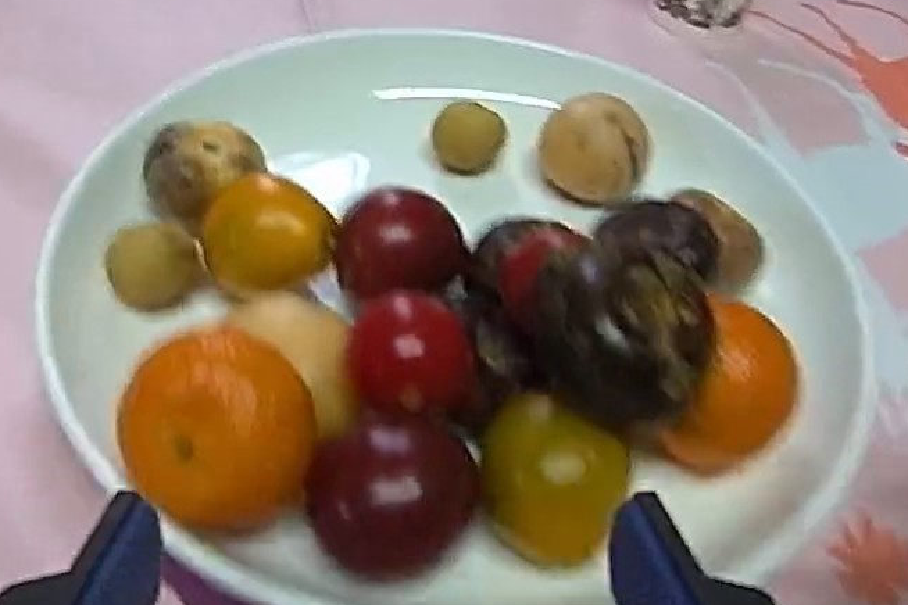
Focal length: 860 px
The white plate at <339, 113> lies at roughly 32.6 cm from the camera.
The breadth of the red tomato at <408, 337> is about 3.0 cm.
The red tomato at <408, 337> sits 19.8 cm from the camera.
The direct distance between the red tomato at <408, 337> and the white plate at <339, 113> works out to 15.2 cm.
